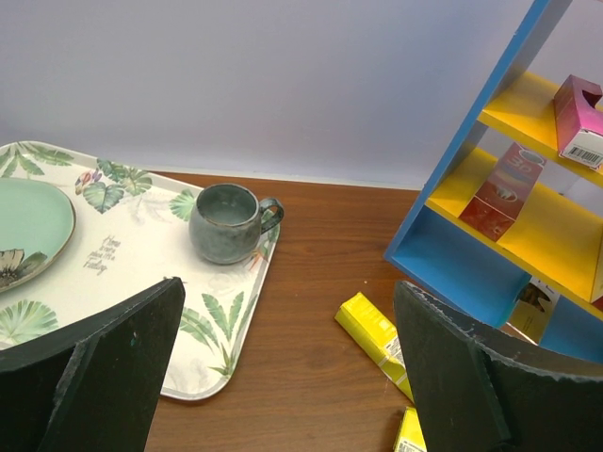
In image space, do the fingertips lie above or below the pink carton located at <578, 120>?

In the image, the fingertips are below the pink carton located at <578, 120>.

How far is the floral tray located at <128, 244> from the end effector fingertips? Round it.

Distance from the claw tips to the floral tray located at <128, 244> is estimated at 43 cm.

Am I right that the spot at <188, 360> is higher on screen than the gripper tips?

No.

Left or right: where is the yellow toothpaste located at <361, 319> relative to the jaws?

Horizontally, the yellow toothpaste located at <361, 319> is offset from the gripper to the right.

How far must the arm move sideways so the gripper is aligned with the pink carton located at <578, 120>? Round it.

The arm's lateral step to align the jaws with the pink carton located at <578, 120> is 27 cm to the right.

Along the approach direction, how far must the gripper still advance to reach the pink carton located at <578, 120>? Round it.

To be level with the pink carton located at <578, 120>, the gripper must still advance 23 cm.

